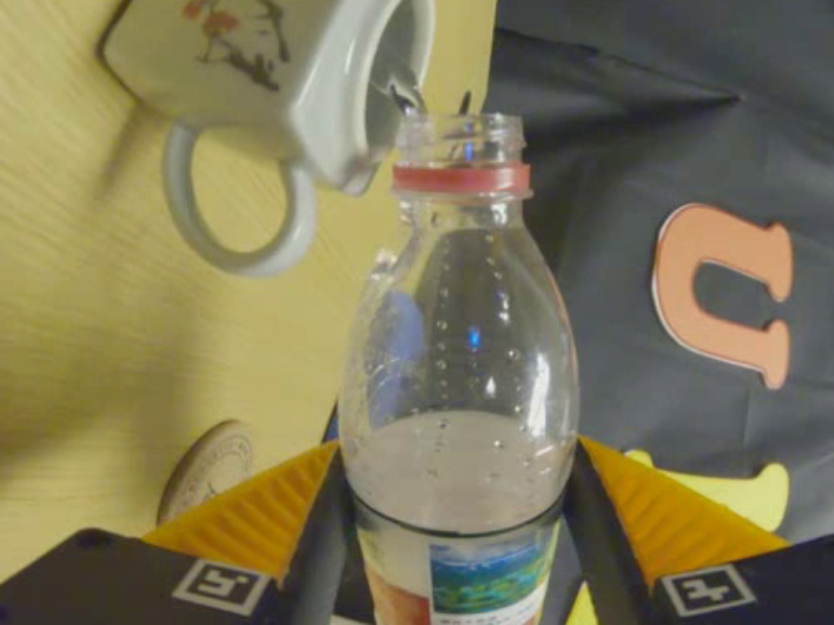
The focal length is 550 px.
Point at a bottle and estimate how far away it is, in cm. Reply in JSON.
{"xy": [460, 355], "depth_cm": 10.7}
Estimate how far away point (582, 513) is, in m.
0.11
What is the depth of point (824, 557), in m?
0.07
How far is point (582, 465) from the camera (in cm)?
12.7
